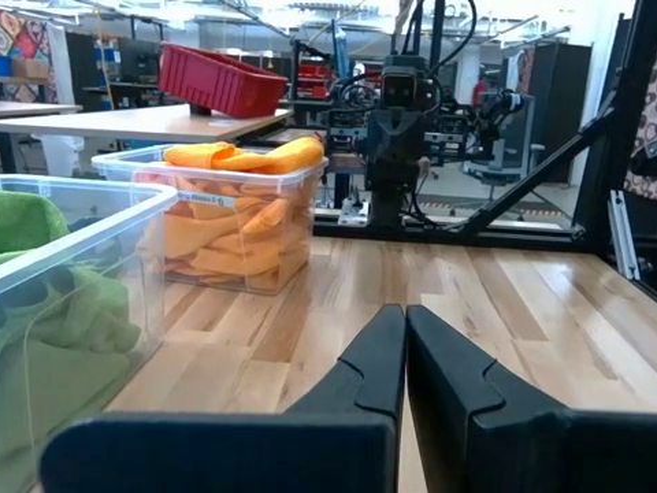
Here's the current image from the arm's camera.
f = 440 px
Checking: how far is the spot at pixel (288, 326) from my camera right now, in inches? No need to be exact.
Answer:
Approximately 19 in.
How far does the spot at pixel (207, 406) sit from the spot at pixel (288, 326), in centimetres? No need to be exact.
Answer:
Approximately 14 cm.
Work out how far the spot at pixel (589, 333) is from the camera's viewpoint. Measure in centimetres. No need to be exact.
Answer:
Approximately 47 cm.
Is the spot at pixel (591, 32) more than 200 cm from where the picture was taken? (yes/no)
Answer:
Yes.
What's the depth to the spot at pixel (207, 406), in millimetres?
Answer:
Approximately 360 mm.
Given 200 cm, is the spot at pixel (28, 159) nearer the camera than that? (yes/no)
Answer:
No.
